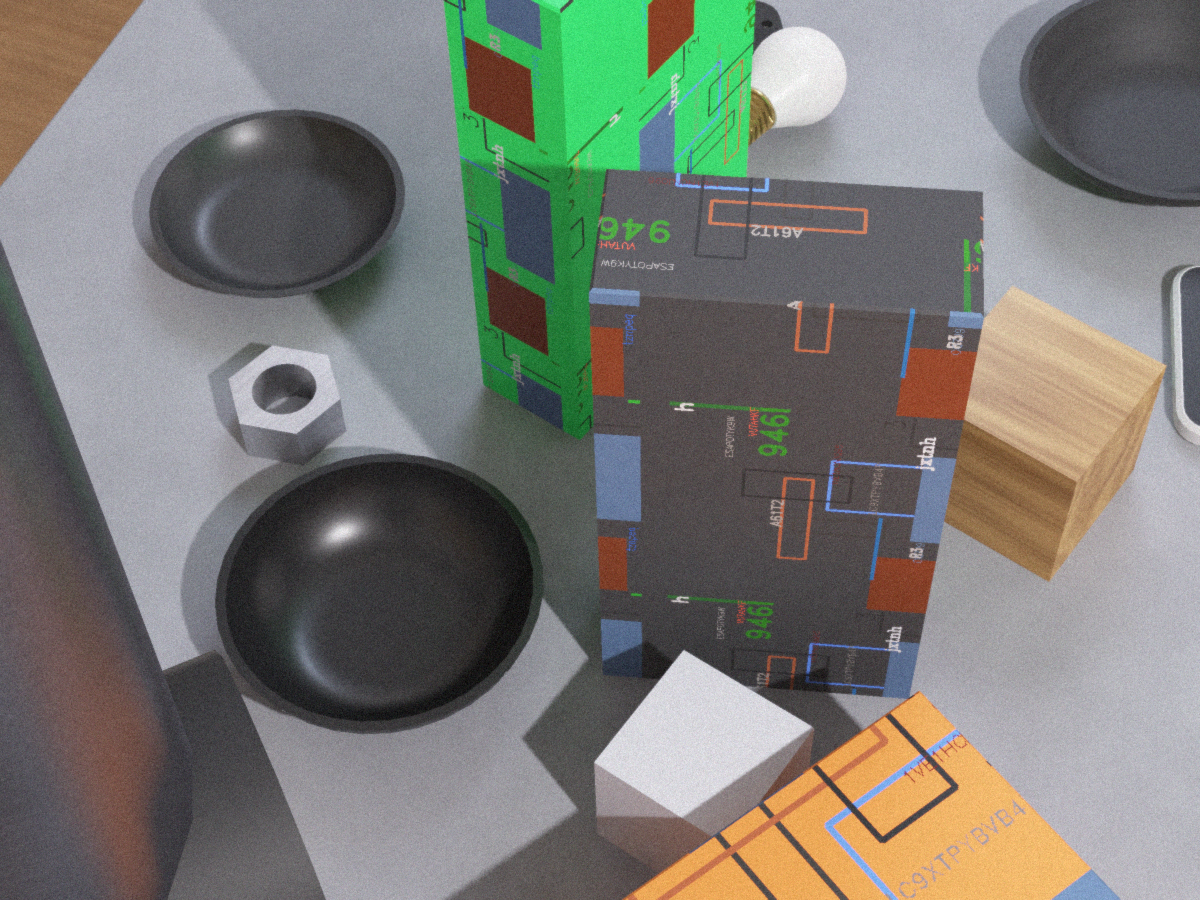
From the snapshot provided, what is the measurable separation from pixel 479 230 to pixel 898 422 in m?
0.166

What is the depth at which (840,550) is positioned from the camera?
1.820 feet

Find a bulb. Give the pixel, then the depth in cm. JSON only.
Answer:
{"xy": [794, 80], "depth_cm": 72.6}

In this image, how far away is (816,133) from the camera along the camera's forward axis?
29.54 inches

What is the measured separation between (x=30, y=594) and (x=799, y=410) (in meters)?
0.245

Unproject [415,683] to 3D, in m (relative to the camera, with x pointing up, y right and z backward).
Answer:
(-0.068, -0.054, -0.615)

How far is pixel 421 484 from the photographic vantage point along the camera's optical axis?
63.9 centimetres

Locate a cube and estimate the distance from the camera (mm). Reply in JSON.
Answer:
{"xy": [693, 763], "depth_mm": 556}

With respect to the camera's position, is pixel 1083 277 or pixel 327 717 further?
pixel 1083 277

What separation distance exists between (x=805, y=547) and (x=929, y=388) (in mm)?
75

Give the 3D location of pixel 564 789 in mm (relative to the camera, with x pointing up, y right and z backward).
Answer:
(-96, -10, -599)

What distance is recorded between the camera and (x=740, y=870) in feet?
1.695

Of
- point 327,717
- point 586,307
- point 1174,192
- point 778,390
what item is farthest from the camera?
point 1174,192

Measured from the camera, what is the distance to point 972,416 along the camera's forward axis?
60.9 cm

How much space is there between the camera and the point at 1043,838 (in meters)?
0.520

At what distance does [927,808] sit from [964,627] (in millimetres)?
112

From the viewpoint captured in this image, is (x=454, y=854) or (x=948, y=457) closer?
(x=948, y=457)

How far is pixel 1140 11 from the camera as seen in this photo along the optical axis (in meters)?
0.755

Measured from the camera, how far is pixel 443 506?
64.0cm
